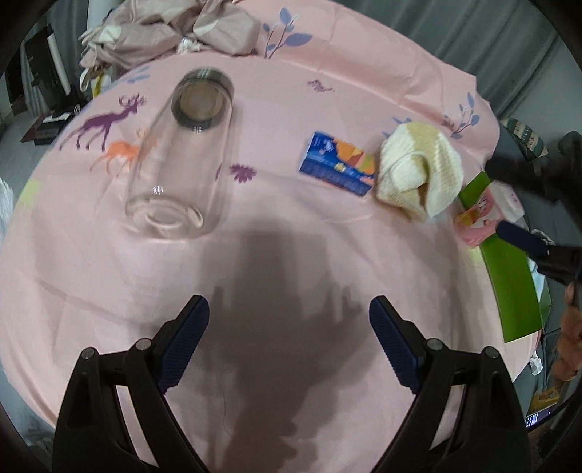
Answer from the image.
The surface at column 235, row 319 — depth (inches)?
Around 5.2 inches.

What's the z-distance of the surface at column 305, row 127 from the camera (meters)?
Around 0.257 meters.

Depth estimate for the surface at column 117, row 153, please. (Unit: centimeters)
Around 15.7 centimeters.

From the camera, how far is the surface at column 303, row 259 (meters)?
Around 0.169 meters.

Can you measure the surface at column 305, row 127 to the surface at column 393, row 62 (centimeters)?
Around 43.1 centimeters.

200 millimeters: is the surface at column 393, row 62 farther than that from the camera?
Yes.

